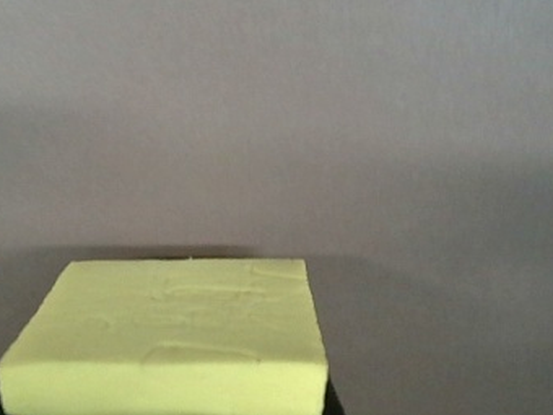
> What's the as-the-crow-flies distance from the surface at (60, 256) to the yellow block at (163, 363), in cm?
9.3
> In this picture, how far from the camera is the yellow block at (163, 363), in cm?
11.7
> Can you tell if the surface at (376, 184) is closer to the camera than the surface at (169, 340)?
no
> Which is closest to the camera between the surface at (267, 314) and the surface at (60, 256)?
surface at (267, 314)
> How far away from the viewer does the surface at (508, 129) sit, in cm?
19.8
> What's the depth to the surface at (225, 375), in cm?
11.8
